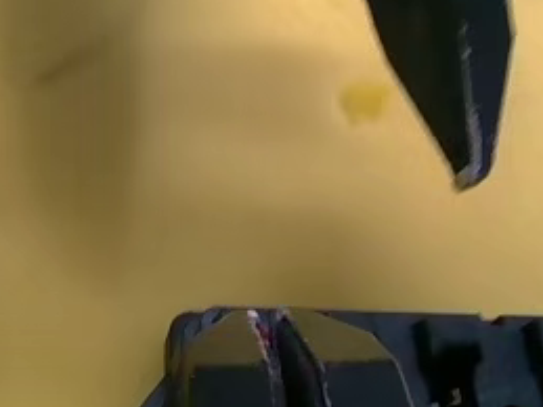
**Question:** Which would the camera see as farther away: the spot at pixel (281, 324) or the spot at pixel (133, 135)? Reply in plain English.
**Answer:** Farther: the spot at pixel (133, 135)

**Question:** Along the viewing direction, how far away is the spot at pixel (430, 378) in m? Reply in plain English.
**Answer:** 0.124 m or so.

**Question:** If you measured from the camera, would the spot at pixel (22, 34) or the spot at pixel (512, 391) be closer? Reply in plain English.
**Answer:** The spot at pixel (512, 391) is closer.

**Question:** Which object has the greater depth, the spot at pixel (258, 147) or the spot at pixel (378, 366)? Reply in plain English.
**Answer:** The spot at pixel (258, 147) sits farther back.

